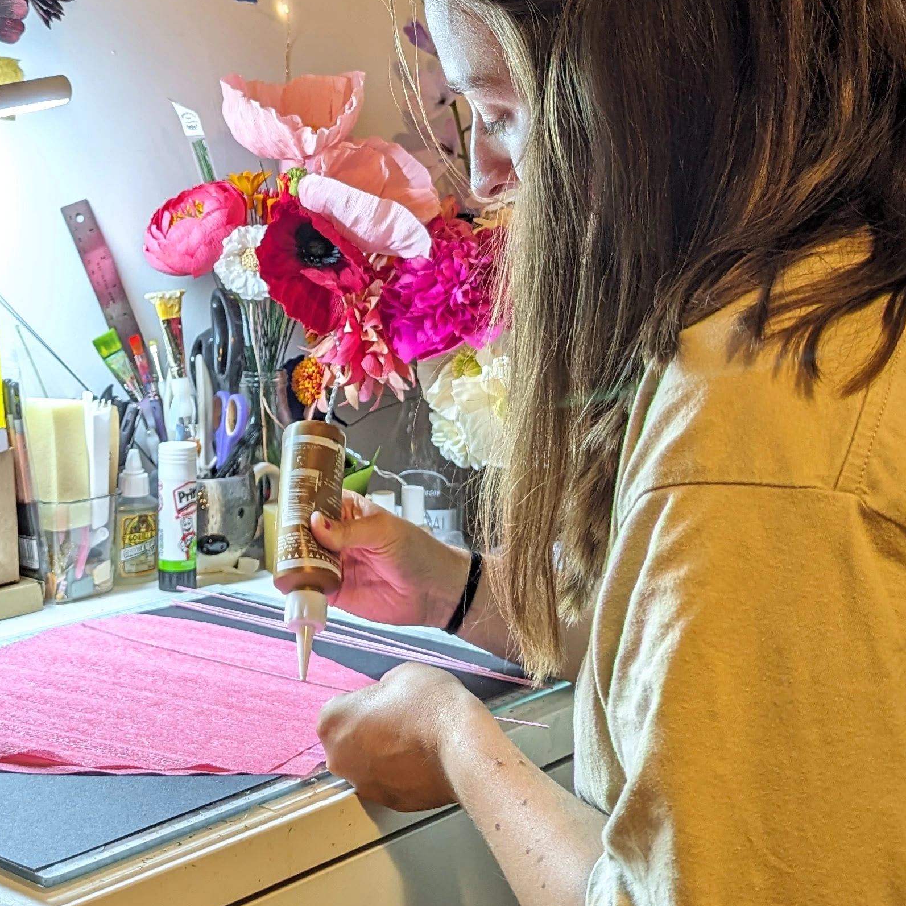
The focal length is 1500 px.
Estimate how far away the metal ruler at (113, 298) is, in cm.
146.1
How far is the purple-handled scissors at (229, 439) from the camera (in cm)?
143.5
